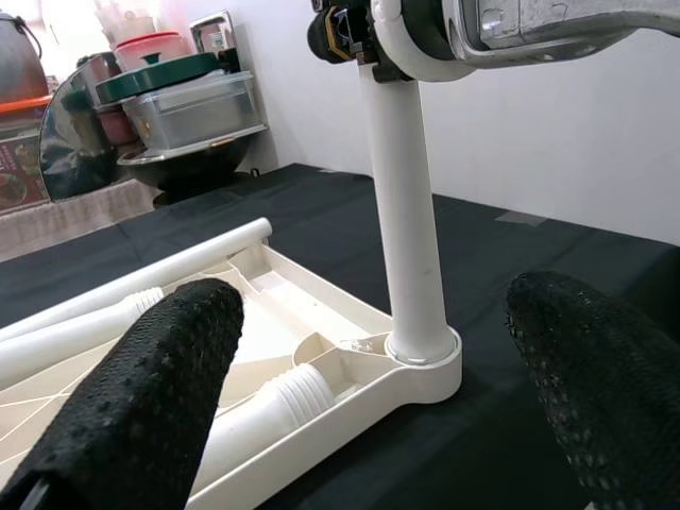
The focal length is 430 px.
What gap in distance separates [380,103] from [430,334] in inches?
5.86

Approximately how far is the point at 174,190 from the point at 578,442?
3.323 feet

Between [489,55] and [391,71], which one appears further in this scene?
[391,71]

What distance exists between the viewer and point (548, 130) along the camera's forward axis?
470mm

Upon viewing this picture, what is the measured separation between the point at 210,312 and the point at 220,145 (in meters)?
0.923

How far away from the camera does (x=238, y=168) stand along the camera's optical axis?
3.763 feet

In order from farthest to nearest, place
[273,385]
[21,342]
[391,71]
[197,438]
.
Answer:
[21,342]
[273,385]
[391,71]
[197,438]

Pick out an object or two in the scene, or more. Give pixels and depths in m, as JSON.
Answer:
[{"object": "leg", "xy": [409, 213], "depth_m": 0.260}]

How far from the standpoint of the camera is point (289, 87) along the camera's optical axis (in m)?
0.869

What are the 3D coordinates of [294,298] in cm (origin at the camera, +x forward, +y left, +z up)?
(43.1, 4.9, -4.5)

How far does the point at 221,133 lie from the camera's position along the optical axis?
3.148 feet

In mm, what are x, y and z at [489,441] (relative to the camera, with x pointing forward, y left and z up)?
(254, -87, -112)

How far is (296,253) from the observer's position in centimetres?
53.9

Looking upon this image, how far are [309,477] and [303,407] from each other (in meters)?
0.039

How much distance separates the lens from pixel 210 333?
82mm

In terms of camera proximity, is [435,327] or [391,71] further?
[435,327]

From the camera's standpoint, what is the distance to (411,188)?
253 millimetres

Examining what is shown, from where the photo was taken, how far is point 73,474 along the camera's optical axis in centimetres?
5.3
